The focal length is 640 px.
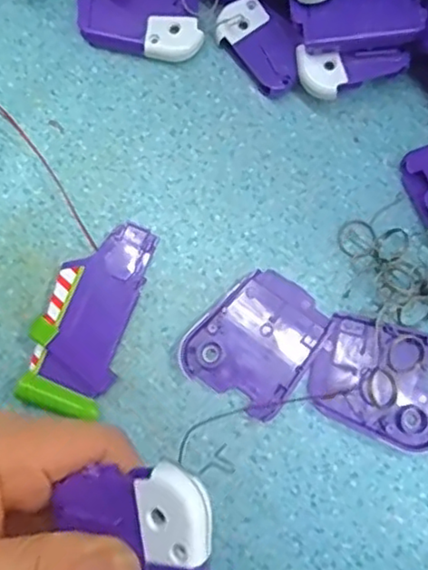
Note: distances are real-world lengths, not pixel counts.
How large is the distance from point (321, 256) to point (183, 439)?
0.349 feet

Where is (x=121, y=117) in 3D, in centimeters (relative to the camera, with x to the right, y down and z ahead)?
(-4.6, -8.5, 31.7)

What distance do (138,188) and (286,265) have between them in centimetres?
8.1

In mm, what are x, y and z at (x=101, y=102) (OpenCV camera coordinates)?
(-57, -93, 318)

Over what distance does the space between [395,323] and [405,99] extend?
11.4 cm

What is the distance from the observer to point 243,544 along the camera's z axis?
29.6cm

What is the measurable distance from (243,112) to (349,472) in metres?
0.179

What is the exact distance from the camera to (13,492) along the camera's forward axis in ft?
0.704

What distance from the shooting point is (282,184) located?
0.312 m

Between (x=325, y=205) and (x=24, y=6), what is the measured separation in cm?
18.7

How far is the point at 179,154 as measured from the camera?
0.315 metres

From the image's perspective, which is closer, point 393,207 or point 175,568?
point 175,568

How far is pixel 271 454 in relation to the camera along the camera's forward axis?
30.0 centimetres

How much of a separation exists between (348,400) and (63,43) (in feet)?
0.744

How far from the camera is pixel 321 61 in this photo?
29.5cm

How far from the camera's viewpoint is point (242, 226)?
31.1 centimetres

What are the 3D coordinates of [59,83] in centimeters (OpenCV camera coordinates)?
(-7.8, -10.2, 31.8)

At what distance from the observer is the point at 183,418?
0.988 feet

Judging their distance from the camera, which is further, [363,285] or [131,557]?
[363,285]

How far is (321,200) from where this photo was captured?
311 mm

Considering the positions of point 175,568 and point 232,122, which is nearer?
point 175,568
